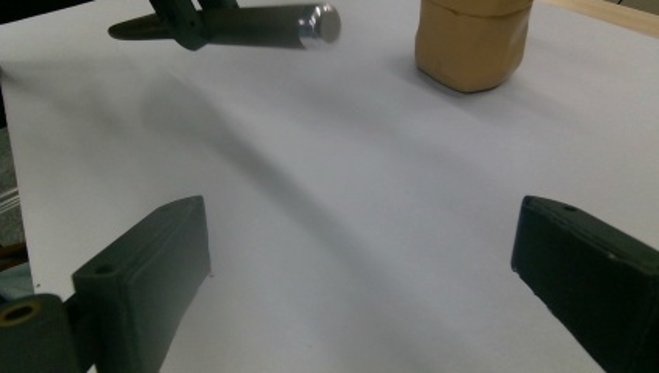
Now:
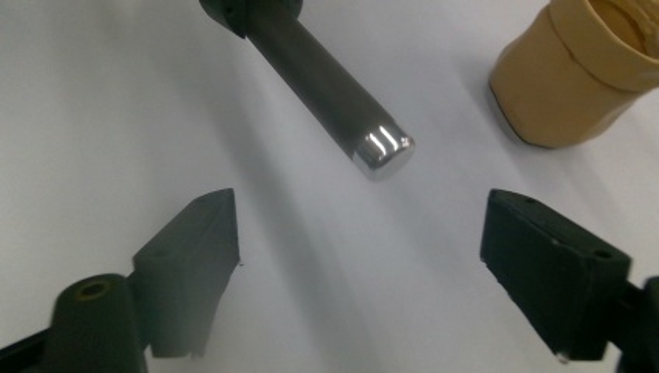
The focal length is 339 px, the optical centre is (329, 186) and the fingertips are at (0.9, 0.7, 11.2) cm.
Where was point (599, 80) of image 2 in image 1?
[483, 16]
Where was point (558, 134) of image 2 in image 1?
[486, 72]
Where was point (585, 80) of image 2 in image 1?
[473, 22]
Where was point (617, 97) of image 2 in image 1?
[509, 22]
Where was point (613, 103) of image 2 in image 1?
[509, 28]
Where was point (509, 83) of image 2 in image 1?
[428, 56]
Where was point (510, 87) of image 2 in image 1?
[431, 58]
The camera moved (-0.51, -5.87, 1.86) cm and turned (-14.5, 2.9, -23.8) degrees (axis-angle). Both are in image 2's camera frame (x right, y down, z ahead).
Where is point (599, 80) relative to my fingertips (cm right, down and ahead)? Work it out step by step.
Same point in image 1: (483, 16)
Lens distortion: small
Without the rotation = (483, 16) rotated by (14.5, -2.9, 23.8) degrees = (564, -10)
Disparity in y = -10 − 80 = -90 px
Pixels from centre = -10 − 186 = -196 px
Depth = (focal length × move down − pixels from centre × move ahead) / disparity = (339 × (-5.87) − (-196) × 1.86) / (-90) = (-1989.93 − (-364.56)) / (-90) = -1625.37 / (-90) = 18.1 cm
Right of the camera ≈ 14.6 cm
Down from the camera ≈ -5.7 cm
Offset = (right, down, depth) − fingertips = (14.6, -5.7, 18.1) − (0.9, 0.7, 11.2) = (13.7, -6.4, 6.9) cm
Between the fingers? no
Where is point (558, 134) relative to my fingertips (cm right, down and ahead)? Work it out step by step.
Same point in image 1: (486, 72)
Lens distortion: small
Without the rotation = (486, 72) rotated by (14.5, -2.9, 23.8) degrees = (533, 52)
Disparity in y = 52 − 134 = -82 px
Pixels from centre = 52 − 186 = -134 px
Depth = (focal length × move down − pixels from centre × move ahead) / disparity = (339 × (-5.87) − (-134) × 1.86) / (-82) = (-1989.93 − (-249.24)) / (-82) = -1740.69 / (-82) = 21.2 cm
Right of the camera ≈ 14.5 cm
Down from the camera ≈ -3.3 cm
Offset = (right, down, depth) − fingertips = (14.5, -3.3, 21.2) − (0.9, 0.7, 11.2) = (13.6, -4.0, 10.0) cm
Between the fingers? no
